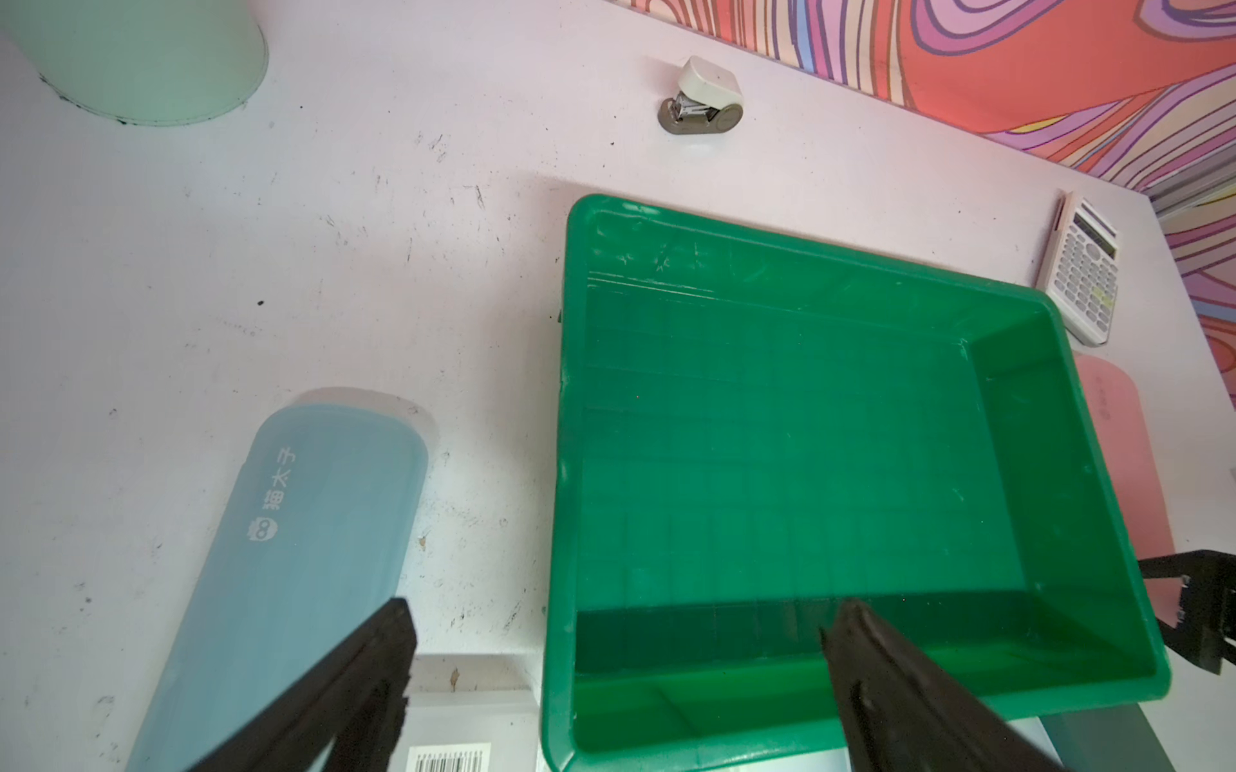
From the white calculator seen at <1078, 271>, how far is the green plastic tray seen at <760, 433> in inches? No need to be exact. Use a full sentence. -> Measured in 3D, the distance from the white calculator seen at <1078, 271> to the green plastic tray seen at <760, 433> is 16 inches.
